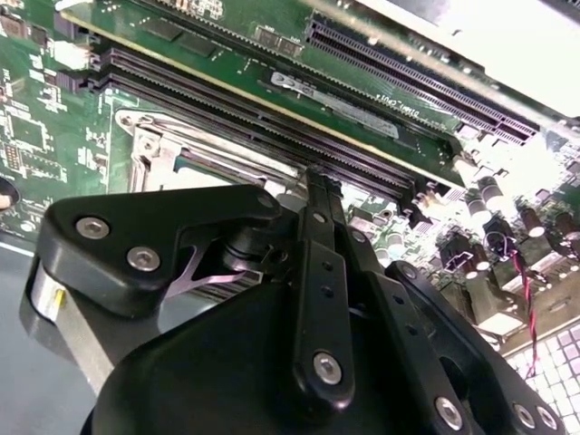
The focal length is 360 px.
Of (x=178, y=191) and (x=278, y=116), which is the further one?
(x=278, y=116)

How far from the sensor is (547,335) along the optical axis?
6.42 inches

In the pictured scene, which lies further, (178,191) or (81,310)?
(178,191)

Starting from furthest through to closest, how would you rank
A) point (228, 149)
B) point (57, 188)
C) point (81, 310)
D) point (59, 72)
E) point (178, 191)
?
point (57, 188)
point (228, 149)
point (59, 72)
point (178, 191)
point (81, 310)

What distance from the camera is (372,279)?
0.317ft

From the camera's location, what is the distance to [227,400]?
57 mm

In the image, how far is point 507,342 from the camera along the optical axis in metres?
0.181

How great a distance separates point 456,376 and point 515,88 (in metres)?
0.071

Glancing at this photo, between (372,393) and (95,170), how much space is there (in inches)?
6.55

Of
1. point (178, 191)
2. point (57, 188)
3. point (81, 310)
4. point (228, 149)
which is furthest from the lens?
point (57, 188)

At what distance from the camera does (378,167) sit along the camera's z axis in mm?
153

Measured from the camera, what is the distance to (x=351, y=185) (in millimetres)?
162

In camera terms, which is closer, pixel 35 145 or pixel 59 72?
pixel 59 72

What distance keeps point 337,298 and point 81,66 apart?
117mm

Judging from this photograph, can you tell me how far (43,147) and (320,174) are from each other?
0.134 m

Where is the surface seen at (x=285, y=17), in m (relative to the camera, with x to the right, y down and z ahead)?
(-0.001, -0.067, 0.121)

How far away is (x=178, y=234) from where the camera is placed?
8.3 cm

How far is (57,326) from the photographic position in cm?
7.5

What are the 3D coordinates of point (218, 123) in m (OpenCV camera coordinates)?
(-0.029, -0.038, 0.148)

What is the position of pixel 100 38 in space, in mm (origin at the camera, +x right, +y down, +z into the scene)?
(-65, -61, 122)

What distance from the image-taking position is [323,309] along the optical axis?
0.248 ft

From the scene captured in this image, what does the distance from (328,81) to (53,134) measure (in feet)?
0.425
